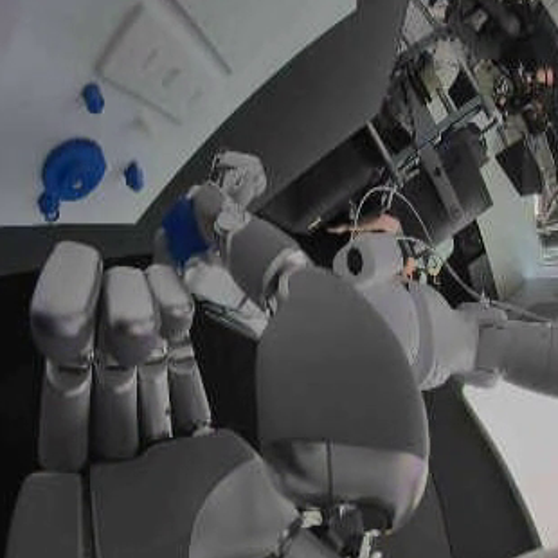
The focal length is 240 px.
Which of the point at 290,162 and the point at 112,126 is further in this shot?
the point at 290,162

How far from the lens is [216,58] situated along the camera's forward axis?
0.178 meters

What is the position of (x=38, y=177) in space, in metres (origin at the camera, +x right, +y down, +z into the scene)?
(-0.202, -0.078, 0.133)

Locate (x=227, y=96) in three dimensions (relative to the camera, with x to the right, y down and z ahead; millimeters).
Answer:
(-47, -161, 234)

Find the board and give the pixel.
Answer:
[4,60]

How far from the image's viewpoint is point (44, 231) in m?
0.188

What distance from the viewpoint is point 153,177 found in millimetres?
270

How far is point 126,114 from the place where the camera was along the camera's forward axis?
0.536 feet

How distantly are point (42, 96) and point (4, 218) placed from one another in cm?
11.9

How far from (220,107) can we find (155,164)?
9.4cm

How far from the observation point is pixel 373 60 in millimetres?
341

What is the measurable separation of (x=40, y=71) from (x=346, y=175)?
1.428 m

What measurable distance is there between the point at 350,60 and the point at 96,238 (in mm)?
437

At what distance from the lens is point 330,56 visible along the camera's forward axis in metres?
0.279

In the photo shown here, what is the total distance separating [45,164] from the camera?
0.129m

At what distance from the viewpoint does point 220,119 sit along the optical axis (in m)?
0.265

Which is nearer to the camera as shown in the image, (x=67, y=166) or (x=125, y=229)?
(x=67, y=166)
